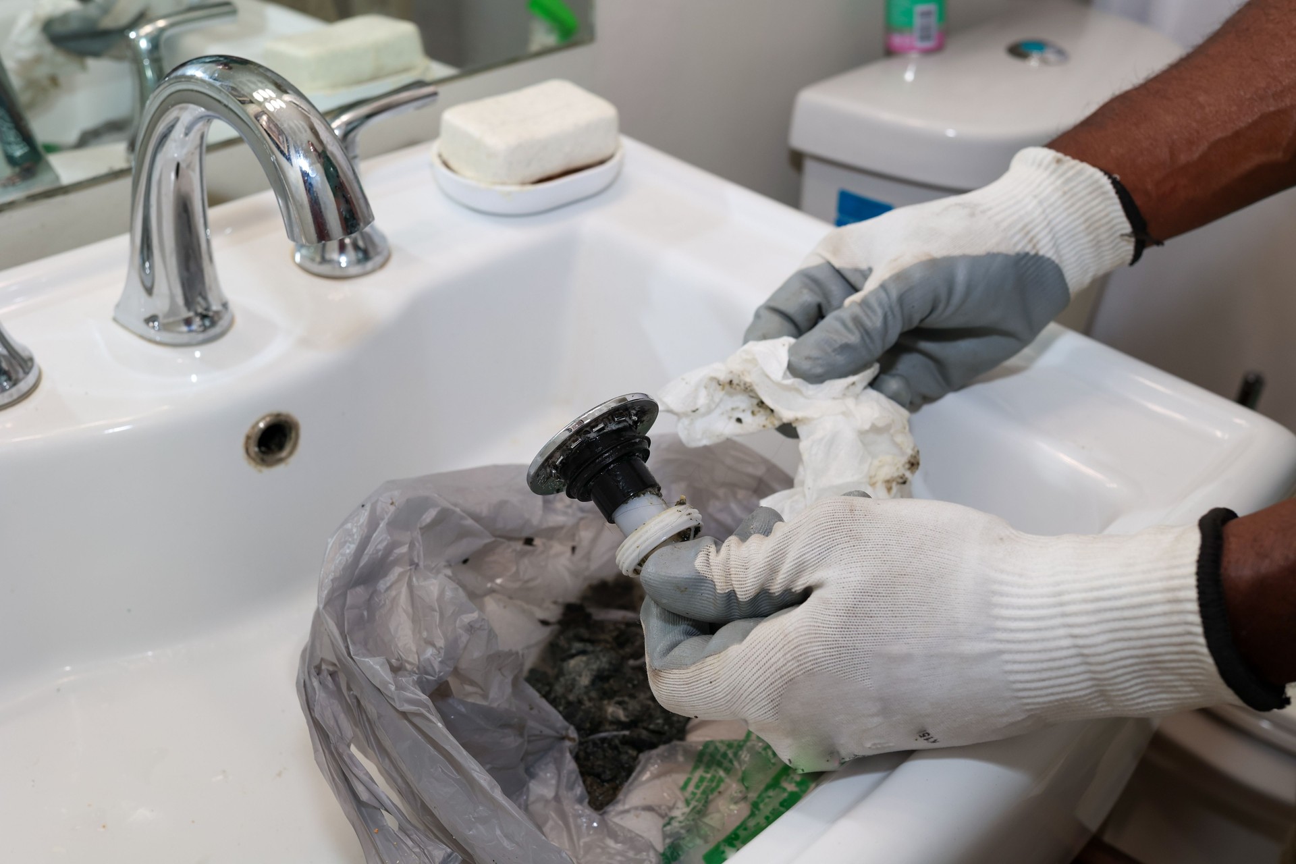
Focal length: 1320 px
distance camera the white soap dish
684 millimetres.
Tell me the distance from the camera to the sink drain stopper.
494 millimetres.
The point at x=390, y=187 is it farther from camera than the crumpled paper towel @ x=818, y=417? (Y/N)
Y.
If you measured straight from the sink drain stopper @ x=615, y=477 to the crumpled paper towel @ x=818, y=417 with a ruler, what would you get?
105 millimetres.
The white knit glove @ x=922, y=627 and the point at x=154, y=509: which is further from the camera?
The point at x=154, y=509.
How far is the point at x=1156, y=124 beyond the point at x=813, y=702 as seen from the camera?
142 millimetres.
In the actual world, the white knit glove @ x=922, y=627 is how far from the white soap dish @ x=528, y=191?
341 millimetres.
